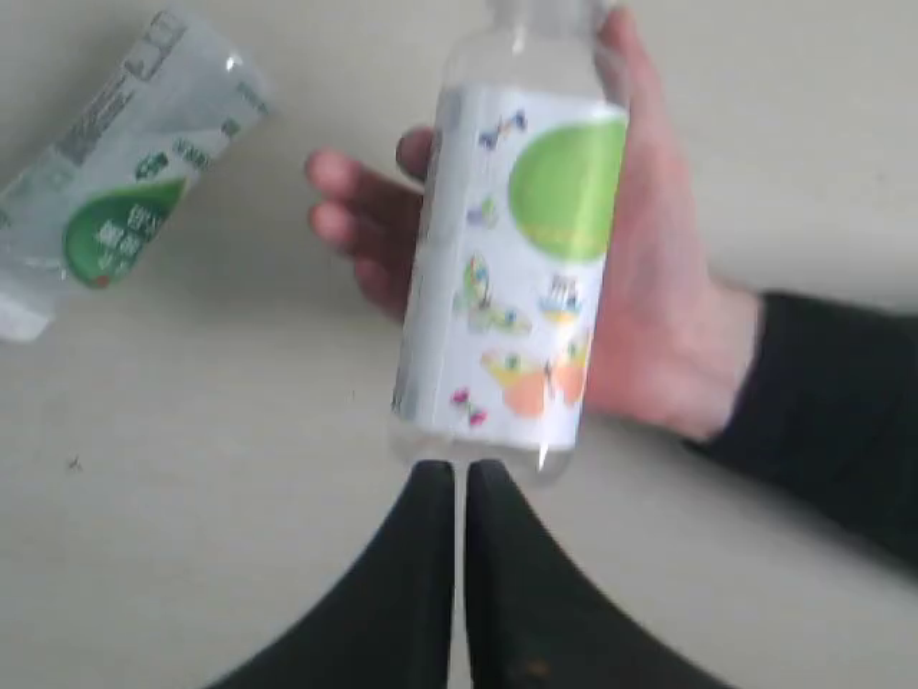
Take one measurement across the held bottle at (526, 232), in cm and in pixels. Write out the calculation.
Actual size ≈ 5.1 cm
Opposite edges: (422, 216), (608, 245)
Apparent size = √((608 − 422)² + (245 − 216)²) = 188 px
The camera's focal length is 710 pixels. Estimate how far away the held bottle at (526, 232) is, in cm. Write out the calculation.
Depth = focal length × actual size / apparent size = 710 × 5.1 / 188 = 19.3 cm
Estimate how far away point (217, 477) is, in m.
0.363
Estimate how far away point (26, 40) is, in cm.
38.1
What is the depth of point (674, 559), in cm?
35.3
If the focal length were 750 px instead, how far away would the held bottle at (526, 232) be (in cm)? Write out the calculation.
Depth = focal length × actual size / apparent size = 750 × 5.1 / 188 = 20.3 cm
